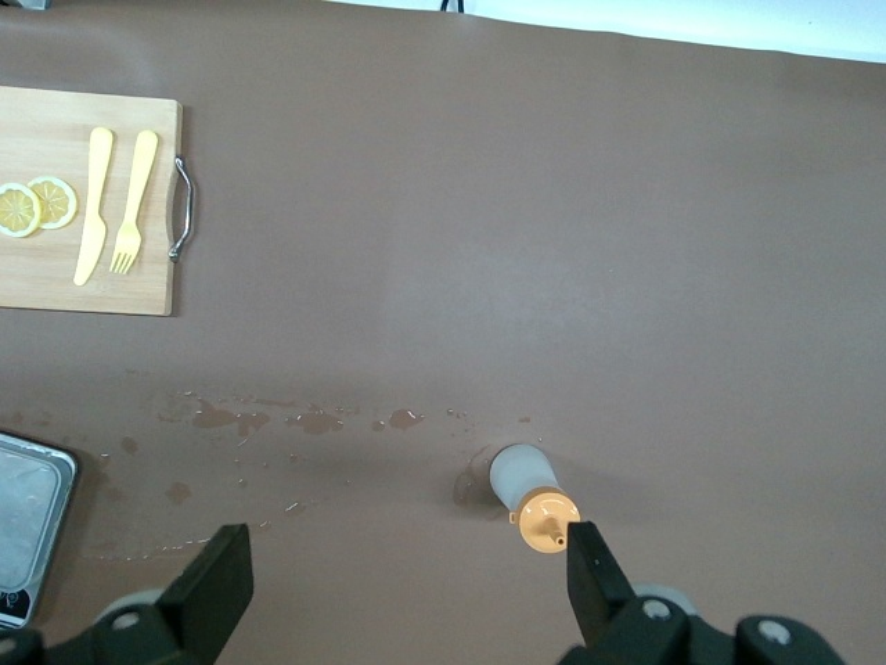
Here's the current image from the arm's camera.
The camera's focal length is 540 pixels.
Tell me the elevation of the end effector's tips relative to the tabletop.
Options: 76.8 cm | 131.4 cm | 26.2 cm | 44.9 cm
44.9 cm
